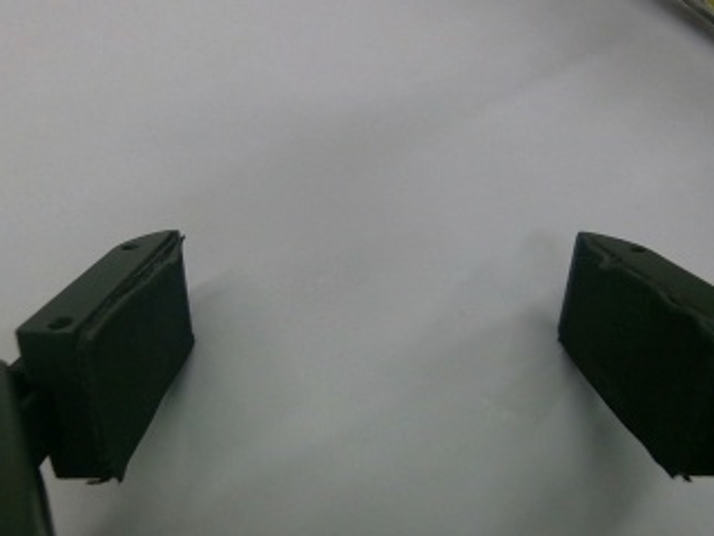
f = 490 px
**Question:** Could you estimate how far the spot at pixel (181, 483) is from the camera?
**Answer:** approx. 9.3 cm

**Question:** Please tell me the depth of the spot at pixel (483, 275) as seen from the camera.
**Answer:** approx. 11.2 cm

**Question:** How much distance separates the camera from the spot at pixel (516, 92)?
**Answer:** approx. 13.6 cm

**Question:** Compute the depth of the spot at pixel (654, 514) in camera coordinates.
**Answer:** approx. 9.2 cm

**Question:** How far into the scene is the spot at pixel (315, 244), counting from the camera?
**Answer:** approx. 11.5 cm

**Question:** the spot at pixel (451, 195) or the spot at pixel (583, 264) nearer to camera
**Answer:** the spot at pixel (583, 264)

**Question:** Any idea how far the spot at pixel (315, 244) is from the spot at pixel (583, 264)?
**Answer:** approx. 5.8 cm

